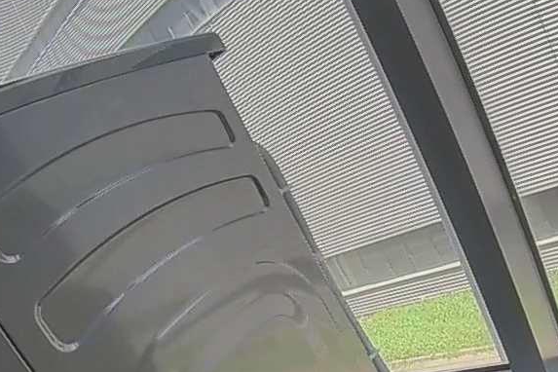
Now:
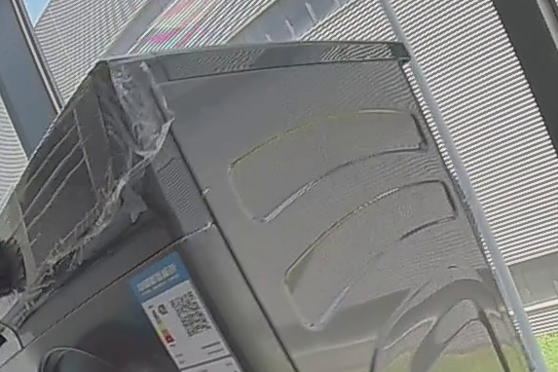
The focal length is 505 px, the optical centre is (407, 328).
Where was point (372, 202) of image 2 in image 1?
[149, 215]
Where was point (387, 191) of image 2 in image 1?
[171, 200]
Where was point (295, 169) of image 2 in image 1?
[54, 201]
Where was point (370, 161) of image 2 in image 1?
[151, 172]
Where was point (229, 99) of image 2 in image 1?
out of view
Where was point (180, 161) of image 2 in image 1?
out of view
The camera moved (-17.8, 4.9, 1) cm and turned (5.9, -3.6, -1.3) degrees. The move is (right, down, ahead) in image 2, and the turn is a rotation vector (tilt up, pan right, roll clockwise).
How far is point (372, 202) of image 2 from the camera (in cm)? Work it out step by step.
In image 1: (149, 215)
Lens distortion: too large to triangulate
Depth by eye ≈ 44.5 cm
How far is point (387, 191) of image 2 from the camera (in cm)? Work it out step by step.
In image 1: (171, 200)
Lens distortion: too large to triangulate
Depth by eye ≈ 46.9 cm
